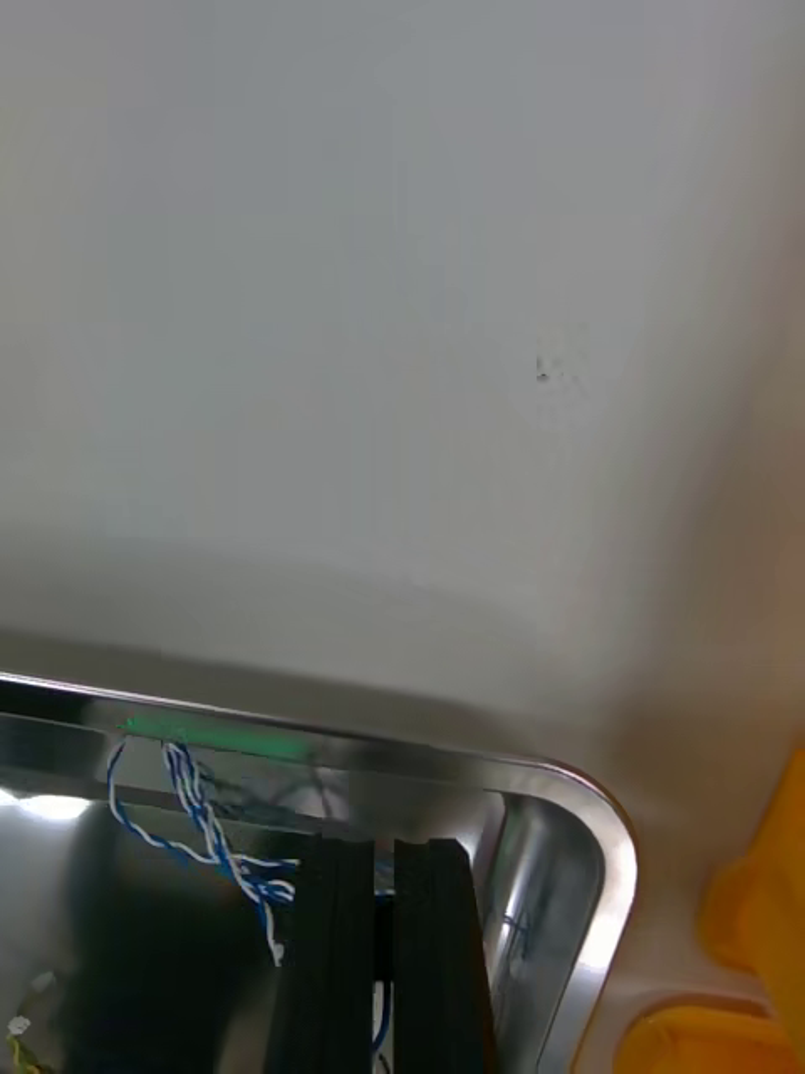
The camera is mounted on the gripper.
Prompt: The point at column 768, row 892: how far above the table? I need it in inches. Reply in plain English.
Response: The point at column 768, row 892 is 0.6 in above the table.

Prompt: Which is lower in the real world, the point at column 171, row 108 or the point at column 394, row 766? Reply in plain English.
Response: The one that's lower is the point at column 171, row 108.

